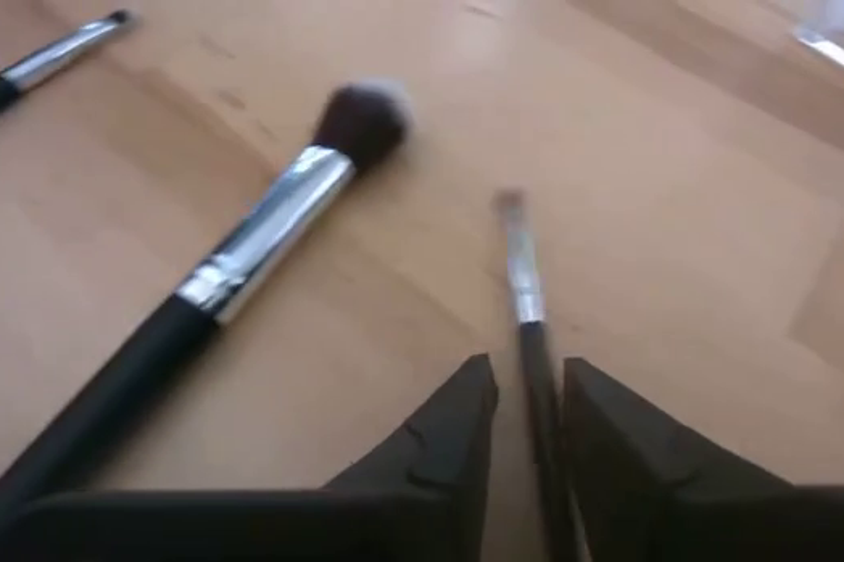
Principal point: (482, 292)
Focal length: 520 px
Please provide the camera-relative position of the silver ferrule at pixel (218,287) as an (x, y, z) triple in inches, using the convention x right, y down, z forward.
(-1.9, 0.0, 3.8)
